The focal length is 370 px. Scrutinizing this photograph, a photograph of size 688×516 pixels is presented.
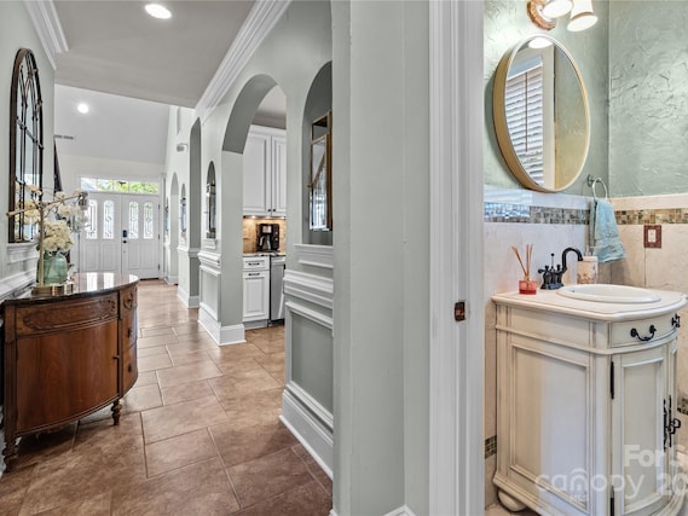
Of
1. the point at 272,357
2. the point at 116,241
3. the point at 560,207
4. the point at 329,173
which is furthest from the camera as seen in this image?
the point at 116,241

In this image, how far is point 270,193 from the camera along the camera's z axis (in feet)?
17.3

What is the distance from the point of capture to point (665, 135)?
1.94m

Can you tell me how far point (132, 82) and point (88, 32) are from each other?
1121mm

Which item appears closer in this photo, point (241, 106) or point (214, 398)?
point (214, 398)

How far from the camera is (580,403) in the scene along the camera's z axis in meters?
1.35

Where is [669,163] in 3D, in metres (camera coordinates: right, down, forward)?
(1.78, -0.52, 1.93)

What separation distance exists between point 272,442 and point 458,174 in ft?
5.95

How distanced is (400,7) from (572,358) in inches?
56.4

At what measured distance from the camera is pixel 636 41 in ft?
6.72

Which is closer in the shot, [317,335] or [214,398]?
[317,335]

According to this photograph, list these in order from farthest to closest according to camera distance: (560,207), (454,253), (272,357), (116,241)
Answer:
1. (116,241)
2. (272,357)
3. (560,207)
4. (454,253)

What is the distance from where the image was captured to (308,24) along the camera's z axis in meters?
2.21

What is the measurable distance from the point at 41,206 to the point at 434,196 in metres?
2.30

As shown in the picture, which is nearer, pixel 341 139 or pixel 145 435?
pixel 341 139

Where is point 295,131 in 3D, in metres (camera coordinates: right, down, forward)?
(-0.30, -0.79, 2.32)

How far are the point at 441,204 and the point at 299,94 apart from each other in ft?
4.98

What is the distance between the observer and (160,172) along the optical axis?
953 centimetres

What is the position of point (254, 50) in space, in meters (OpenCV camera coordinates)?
(-0.73, -1.71, 3.07)

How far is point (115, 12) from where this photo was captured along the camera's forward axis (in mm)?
2931

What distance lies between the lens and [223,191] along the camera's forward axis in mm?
4128

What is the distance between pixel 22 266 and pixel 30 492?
4.35 ft

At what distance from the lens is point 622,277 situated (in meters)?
2.14
